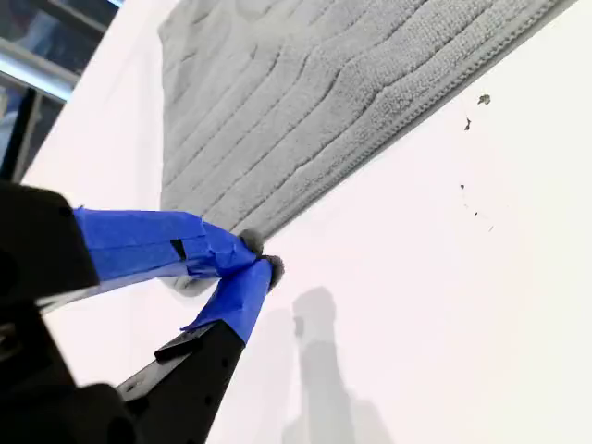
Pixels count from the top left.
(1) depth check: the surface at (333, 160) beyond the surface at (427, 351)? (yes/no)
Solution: yes
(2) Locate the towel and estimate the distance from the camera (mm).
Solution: (278, 111), 210 millimetres
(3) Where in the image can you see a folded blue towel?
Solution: I can't spot any folded blue towel.
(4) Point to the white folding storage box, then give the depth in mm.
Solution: I don't see the white folding storage box anywhere in the frame.
